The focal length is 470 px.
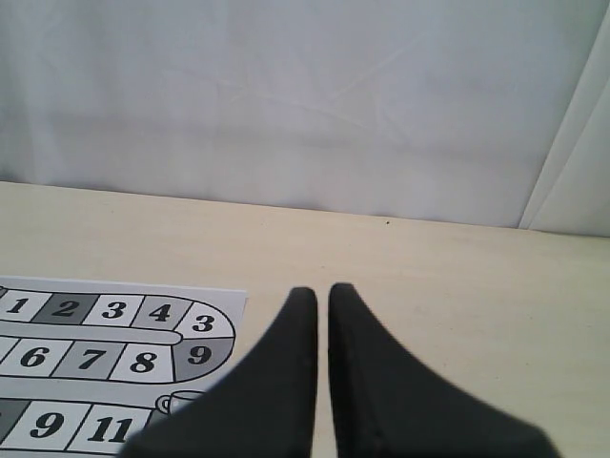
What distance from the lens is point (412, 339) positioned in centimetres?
46.4

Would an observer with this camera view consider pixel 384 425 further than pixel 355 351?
No

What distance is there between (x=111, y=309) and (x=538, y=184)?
591 millimetres

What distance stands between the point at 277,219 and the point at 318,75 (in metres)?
0.210

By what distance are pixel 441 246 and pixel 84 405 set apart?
0.466 metres

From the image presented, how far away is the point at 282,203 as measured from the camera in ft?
2.398

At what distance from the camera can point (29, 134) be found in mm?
707

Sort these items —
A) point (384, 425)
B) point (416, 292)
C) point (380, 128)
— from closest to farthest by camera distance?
1. point (384, 425)
2. point (416, 292)
3. point (380, 128)

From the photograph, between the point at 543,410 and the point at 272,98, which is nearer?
the point at 543,410

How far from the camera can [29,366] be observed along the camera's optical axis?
395 mm

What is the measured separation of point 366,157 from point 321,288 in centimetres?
24.2

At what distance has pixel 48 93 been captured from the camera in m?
0.678

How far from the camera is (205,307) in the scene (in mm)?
484

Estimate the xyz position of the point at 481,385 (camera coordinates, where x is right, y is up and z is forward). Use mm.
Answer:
(155, -154, 415)

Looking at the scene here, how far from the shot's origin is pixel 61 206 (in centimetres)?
67.0

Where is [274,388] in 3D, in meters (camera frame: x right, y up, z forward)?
(-0.004, -0.026, 0.069)

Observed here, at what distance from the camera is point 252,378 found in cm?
7.3

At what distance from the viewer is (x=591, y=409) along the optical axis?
0.399 metres

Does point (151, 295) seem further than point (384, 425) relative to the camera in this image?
Yes

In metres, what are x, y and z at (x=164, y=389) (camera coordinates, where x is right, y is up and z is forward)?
(-0.113, -0.146, 0.384)

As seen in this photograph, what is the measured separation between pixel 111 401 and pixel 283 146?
1.376ft

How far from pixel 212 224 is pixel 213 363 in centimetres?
26.8

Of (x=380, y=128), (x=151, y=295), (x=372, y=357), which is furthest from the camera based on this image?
(x=380, y=128)
